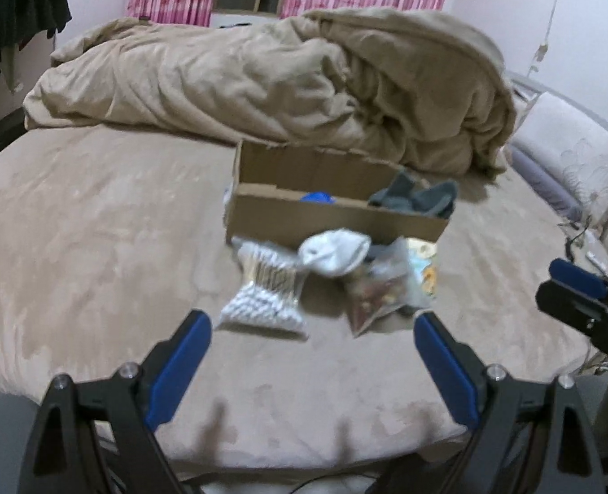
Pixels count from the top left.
### Find the box. Give the pixel, then the depth in inches.
(335,219), 10.6 in

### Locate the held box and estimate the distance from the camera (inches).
no held box visible

### Find the white sock and give the pixel.
(335,251)

